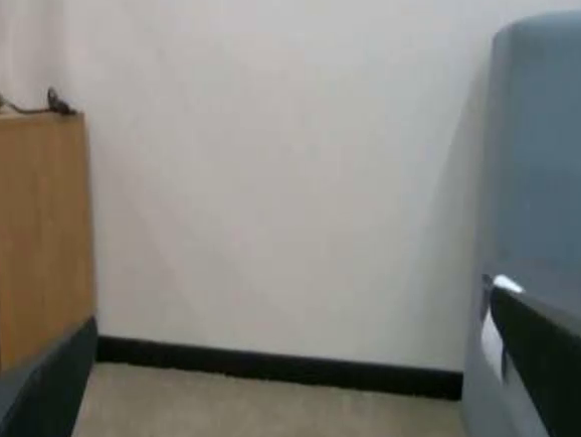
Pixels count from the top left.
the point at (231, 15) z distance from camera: 1000 millimetres
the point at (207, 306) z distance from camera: 1086 millimetres
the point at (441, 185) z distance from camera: 1005 millimetres
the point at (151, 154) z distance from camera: 1052 millimetres
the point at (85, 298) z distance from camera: 1055 millimetres
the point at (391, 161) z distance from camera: 1008 millimetres
